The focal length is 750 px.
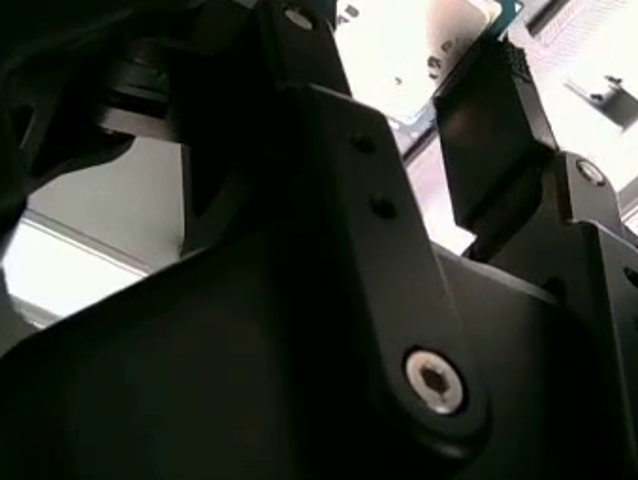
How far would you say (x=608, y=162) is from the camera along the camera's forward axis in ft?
0.646

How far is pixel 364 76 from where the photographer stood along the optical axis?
15.5 cm

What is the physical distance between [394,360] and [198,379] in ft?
0.057

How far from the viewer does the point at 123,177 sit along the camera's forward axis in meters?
0.194

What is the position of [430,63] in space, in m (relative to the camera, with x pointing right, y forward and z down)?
(0.023, 0.154, -0.037)

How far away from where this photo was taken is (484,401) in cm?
7.1

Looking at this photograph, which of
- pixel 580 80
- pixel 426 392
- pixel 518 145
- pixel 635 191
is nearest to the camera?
pixel 426 392

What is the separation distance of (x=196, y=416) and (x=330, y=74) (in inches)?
2.27

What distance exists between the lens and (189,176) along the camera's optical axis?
115 millimetres

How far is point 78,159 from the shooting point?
0.344 ft

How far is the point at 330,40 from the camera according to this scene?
0.115 m

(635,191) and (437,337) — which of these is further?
(635,191)

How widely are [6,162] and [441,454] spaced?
4.7 cm

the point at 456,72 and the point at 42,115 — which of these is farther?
the point at 456,72

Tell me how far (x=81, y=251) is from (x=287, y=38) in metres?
0.135

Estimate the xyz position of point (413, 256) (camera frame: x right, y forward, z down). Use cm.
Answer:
(1.0, 8.2, 0.2)

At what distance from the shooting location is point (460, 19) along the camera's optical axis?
14.7 centimetres

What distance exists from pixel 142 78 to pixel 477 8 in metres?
0.072

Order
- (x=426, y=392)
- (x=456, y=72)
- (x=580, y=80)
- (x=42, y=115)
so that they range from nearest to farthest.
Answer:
(x=426, y=392) → (x=42, y=115) → (x=456, y=72) → (x=580, y=80)

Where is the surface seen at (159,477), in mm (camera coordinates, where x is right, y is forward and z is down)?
(-12, 60, 18)

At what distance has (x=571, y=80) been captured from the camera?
0.182 meters

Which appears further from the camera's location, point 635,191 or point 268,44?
point 635,191
